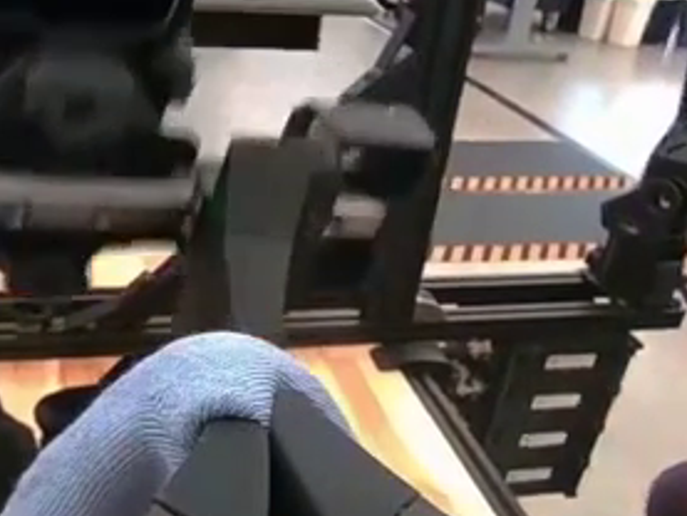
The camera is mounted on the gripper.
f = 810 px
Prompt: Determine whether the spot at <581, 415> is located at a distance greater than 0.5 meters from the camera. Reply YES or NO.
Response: YES

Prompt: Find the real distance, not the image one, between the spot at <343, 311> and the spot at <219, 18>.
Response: About 0.709 meters

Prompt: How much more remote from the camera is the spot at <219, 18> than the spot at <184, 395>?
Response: About 1.145 meters

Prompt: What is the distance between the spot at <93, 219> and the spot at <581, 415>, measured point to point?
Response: About 0.671 meters

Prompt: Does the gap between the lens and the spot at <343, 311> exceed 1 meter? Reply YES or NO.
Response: NO

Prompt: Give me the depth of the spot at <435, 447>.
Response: About 0.579 meters

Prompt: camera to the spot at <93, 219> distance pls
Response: About 0.186 meters

